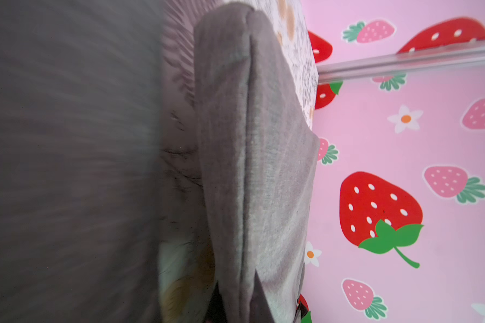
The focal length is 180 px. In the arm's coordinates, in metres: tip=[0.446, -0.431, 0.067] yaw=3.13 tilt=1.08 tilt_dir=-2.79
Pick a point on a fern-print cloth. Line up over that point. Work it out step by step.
Fern-print cloth: at (185, 9)
Where the gripper would land: (179, 243)
Error right in the picture ≈ 0.008 m
Error up in the picture ≈ 0.132 m
Picture right, in the arm's axes = (cos(yaw), sin(yaw)) = (cos(3.13), sin(3.13)) = (-1.000, 0.012)
Picture up, in the arm's axes = (-sin(yaw), cos(yaw)) = (-0.012, -1.000)
Move = error right * picture right + error up * picture up = 0.008 * (-1.000, 0.012) + 0.132 * (-0.012, -1.000) = (-0.010, -0.132) m
Target = tip + move = (0.446, -0.431) + (-0.010, -0.132) = (0.436, -0.563) m
Length of the move = sqrt((-0.010)^2 + (-0.132)^2) = 0.132 m
Lined up before moving (within 0.02 m)? 0.132 >= 0.02, so no
